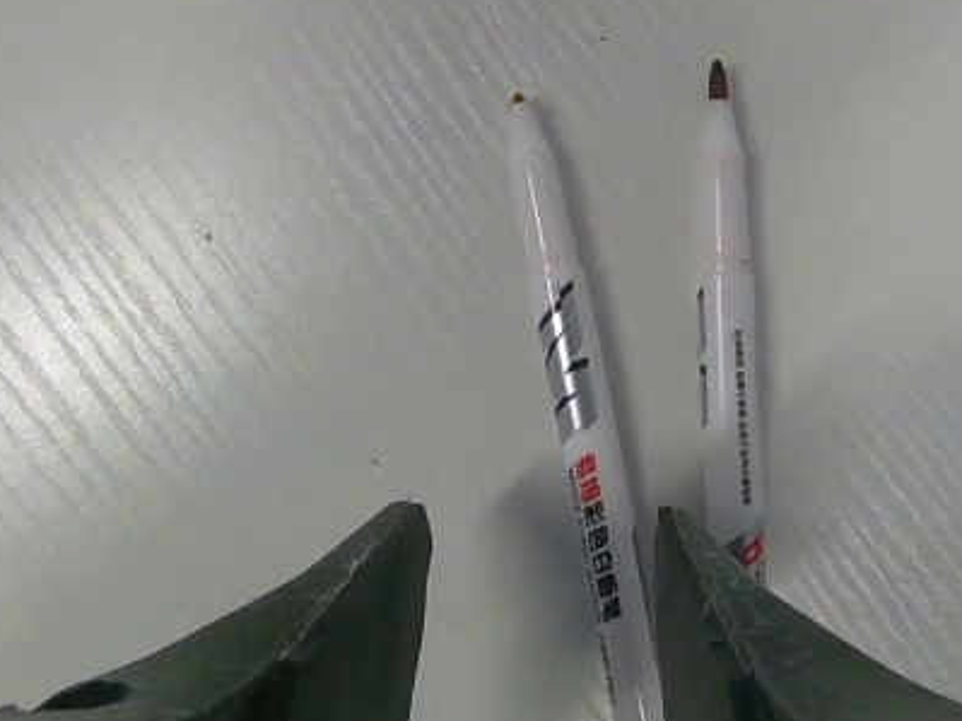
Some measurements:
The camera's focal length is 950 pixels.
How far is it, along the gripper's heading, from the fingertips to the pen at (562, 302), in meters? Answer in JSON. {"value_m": 0.039}
